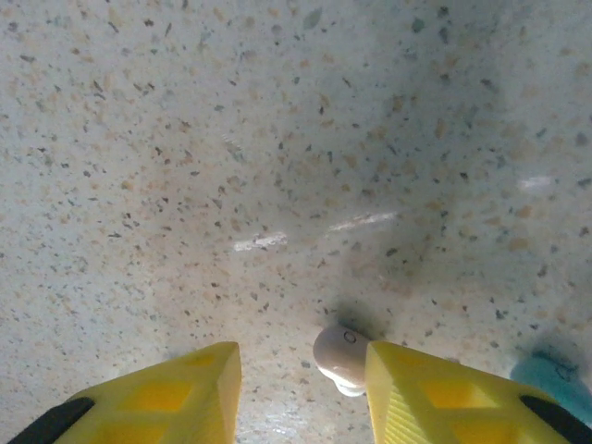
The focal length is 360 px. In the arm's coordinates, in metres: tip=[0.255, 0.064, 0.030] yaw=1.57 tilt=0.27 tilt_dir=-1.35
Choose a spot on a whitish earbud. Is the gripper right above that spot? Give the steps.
Whitish earbud: at (340, 359)
Where the gripper would land: (321, 300)
Error right in the image ≈ 0.008 m
Error up in the image ≈ -0.011 m
Image right, in the arm's axes = (cos(yaw), sin(yaw)) = (cos(1.57), sin(1.57)) = (0.001, 1.000)
Image up, in the arm's axes = (-sin(yaw), cos(yaw)) = (-1.000, 0.001)
Move = error right × image right + error up × image up = 0.008 × (0.001, 1.000) + (-0.011) × (-1.000, 0.001) = (0.011, 0.008) m
New position = tip + move = (0.255, 0.064) + (0.011, 0.008) = (0.266, 0.072) m
Length of the move = √(0.011² + 0.008²) = 0.014 m
Lined up (within 0.02 m)? 0.014 < 0.02, so yes
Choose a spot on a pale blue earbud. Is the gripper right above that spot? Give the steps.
Pale blue earbud: at (555, 381)
Where the gripper would land: (321, 300)
Error right in the image ≈ 0.065 m
Error up in the image ≈ -0.007 m
Image right, in the arm's axes = (cos(yaw), sin(yaw)) = (cos(1.57), sin(1.57)) = (0.001, 1.000)
Image up, in the arm's axes = (-sin(yaw), cos(yaw)) = (-1.000, 0.001)
Move = error right × image right + error up × image up = 0.065 × (0.001, 1.000) + (-0.007) × (-1.000, 0.001) = (0.007, 0.065) m
New position = tip + move = (0.255, 0.064) + (0.007, 0.065) = (0.262, 0.129) m
Length of the move = √(0.007² + 0.065²) = 0.065 m
Lined up (within 0.02 m)? 0.065 ≥ 0.02, so no
